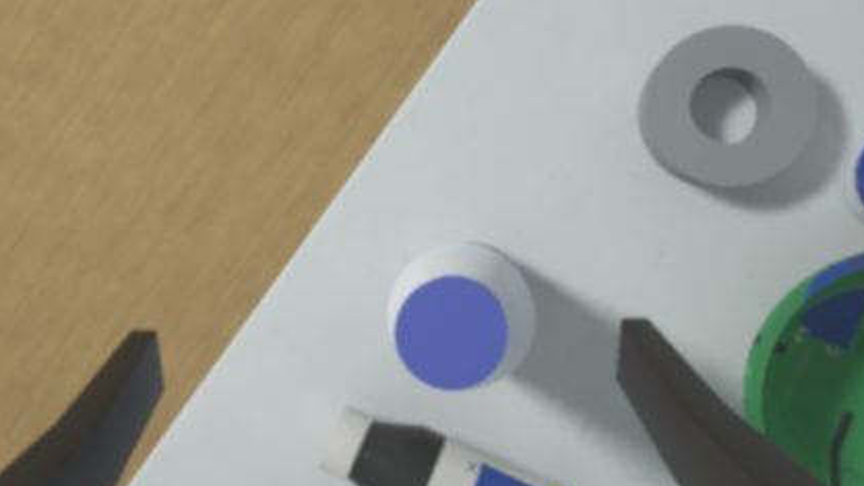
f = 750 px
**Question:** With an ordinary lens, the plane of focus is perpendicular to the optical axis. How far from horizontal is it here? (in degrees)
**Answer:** 5

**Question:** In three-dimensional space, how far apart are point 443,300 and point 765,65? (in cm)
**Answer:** 20.1

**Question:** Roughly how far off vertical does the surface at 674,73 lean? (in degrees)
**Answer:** 90

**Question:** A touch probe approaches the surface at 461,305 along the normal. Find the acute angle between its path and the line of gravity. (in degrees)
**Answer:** 0

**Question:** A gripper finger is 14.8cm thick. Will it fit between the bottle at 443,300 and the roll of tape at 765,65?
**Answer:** no

